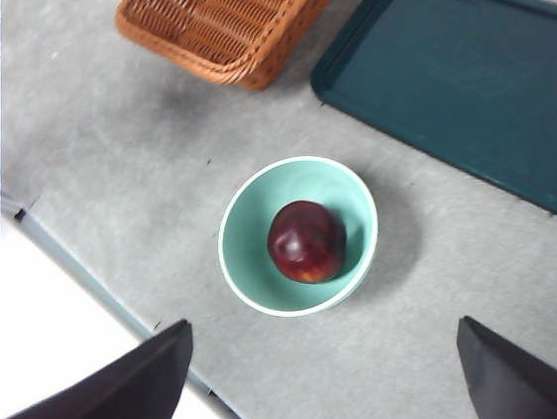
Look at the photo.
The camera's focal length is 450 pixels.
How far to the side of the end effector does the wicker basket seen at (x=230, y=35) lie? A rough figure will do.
left by 10 centimetres
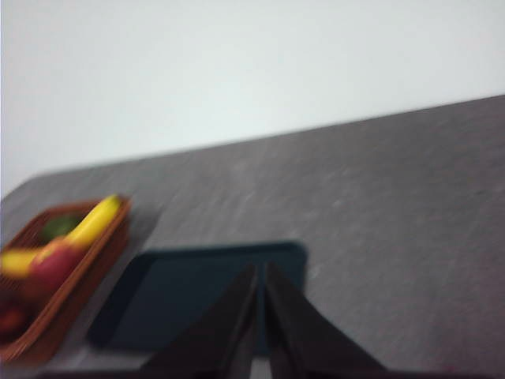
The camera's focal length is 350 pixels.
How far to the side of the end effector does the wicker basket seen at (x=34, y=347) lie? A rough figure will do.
left by 25 centimetres
